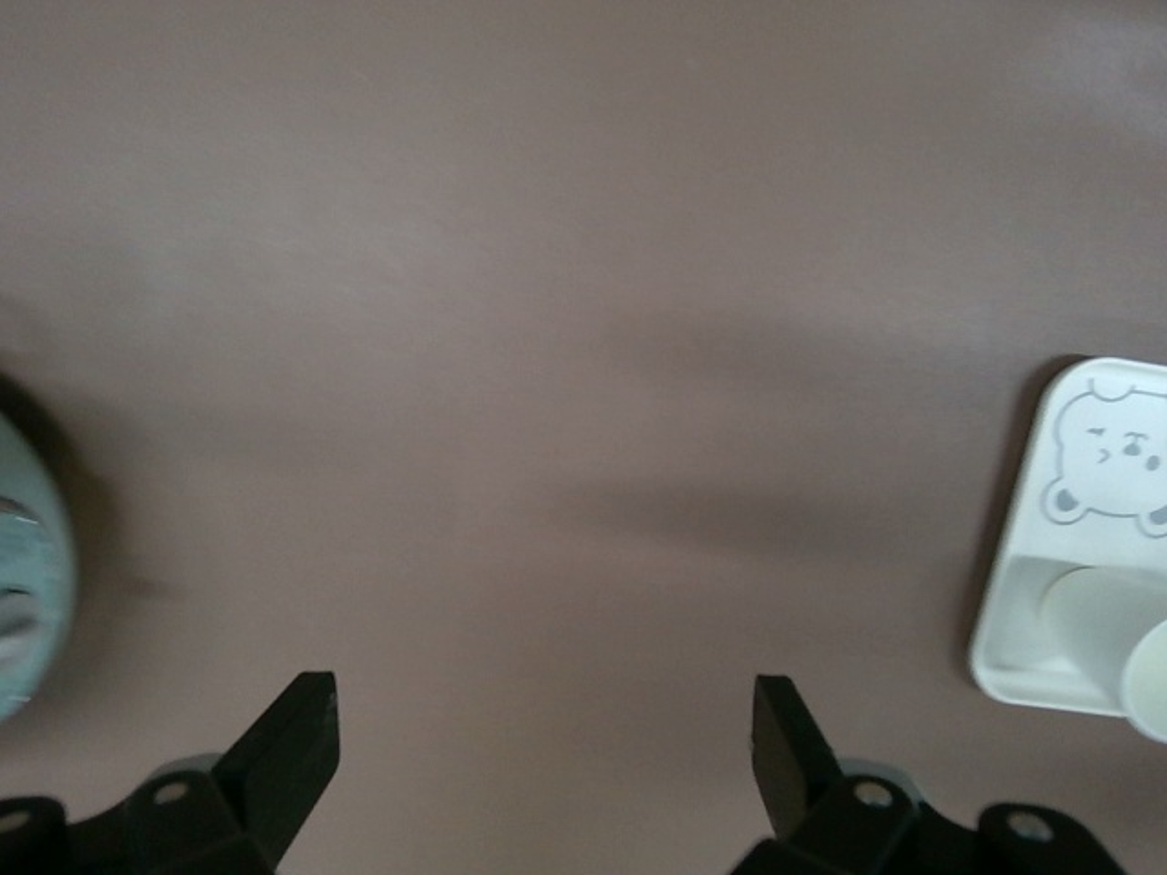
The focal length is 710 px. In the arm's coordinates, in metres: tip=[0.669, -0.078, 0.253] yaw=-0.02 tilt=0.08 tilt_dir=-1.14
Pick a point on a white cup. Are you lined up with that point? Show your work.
White cup: pixel (1104, 615)
Going straight down, the gripper lands at: (556, 479)
Gap right in the picture ≈ 0.304 m
Gap up in the picture ≈ -0.074 m
Picture right, in the arm's axes = (cos(yaw), sin(yaw)) = (cos(-0.02), sin(-0.02)) = (1.000, -0.020)
Picture up, in the arm's axes = (-sin(yaw), cos(yaw)) = (0.020, 1.000)
Move = gap right × picture right + gap up × picture up = 0.304 × (1.000, -0.020) + (-0.074) × (0.020, 1.000) = (0.303, -0.080) m
Goal = tip + move = (0.669, -0.078) + (0.303, -0.080) = (0.972, -0.158) m
Distance to move = √(0.303² + (-0.080)²) = 0.313 m
Lined up (within 0.02 m)? 0.313 ≥ 0.02, so no
